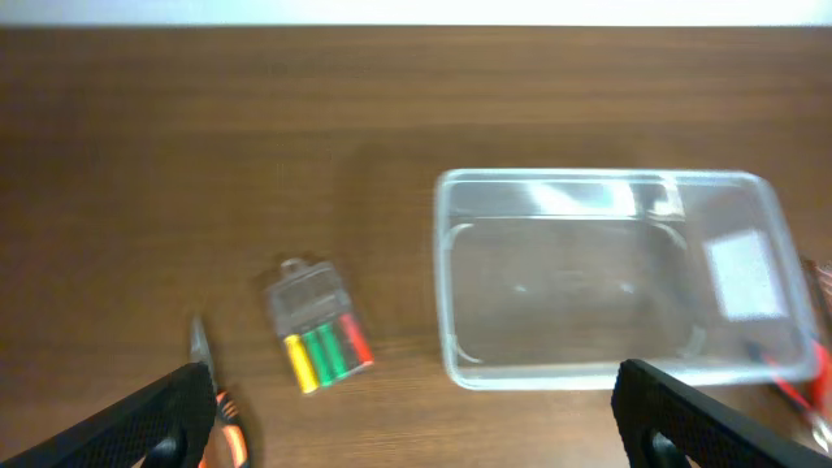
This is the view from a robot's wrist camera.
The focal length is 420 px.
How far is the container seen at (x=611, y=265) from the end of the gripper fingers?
16.9 in
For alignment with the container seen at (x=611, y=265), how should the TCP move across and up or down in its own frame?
8.4 in to the right; 6.4 in down
